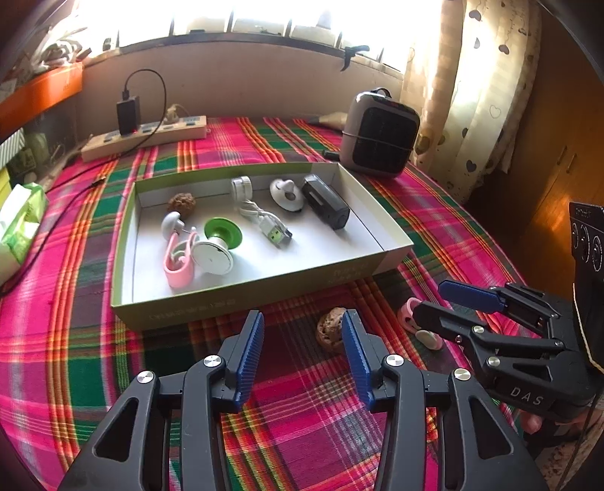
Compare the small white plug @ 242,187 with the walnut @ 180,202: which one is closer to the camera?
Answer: The walnut
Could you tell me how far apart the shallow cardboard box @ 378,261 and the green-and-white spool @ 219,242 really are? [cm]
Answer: 12.7 cm
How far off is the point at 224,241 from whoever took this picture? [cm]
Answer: 16.8 cm
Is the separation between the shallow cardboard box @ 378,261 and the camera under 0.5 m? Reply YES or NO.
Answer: YES
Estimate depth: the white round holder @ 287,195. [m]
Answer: 0.232 m
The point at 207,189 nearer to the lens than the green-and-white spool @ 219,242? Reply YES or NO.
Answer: NO
